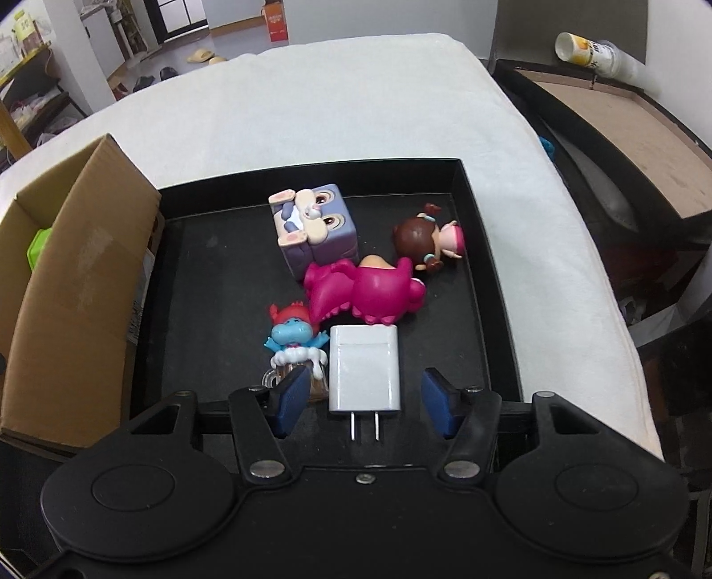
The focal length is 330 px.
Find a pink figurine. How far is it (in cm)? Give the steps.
Pixel: (379, 292)
Edges: (304, 288), (425, 291)
Size in pixels = √((425 − 304)² + (291 − 288)²) = 121 px
True size ≈ 6.6 cm
Distance from the camera = focal length × true size / size in pixels = 330 × 6.6 / 121 = 18.0 cm
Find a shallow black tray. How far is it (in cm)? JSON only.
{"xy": [221, 270], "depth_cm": 22.0}
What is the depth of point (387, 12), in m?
1.017
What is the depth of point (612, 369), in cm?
16.7
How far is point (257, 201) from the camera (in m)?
0.243
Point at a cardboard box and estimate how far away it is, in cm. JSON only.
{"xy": [95, 296], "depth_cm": 14.0}
